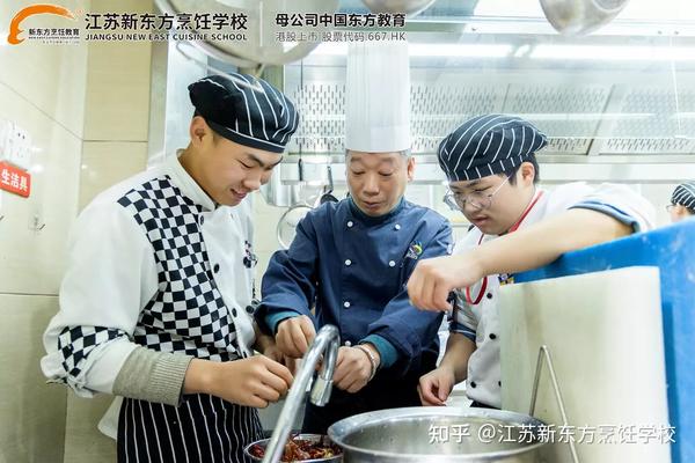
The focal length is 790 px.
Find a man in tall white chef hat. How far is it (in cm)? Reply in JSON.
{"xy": [364, 255], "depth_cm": 190.2}
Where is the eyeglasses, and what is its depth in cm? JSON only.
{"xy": [472, 199], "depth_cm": 180.5}
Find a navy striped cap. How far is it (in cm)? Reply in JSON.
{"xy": [246, 111], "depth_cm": 162.6}
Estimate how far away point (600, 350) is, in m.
1.192
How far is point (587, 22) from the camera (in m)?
1.698
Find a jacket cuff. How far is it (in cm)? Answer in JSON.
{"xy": [153, 376], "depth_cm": 146.2}
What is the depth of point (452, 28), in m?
2.352
